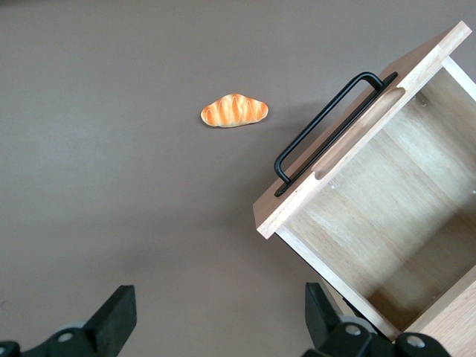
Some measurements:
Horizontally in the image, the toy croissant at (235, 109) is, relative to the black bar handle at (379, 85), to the left.
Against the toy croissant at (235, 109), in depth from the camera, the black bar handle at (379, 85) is closer.
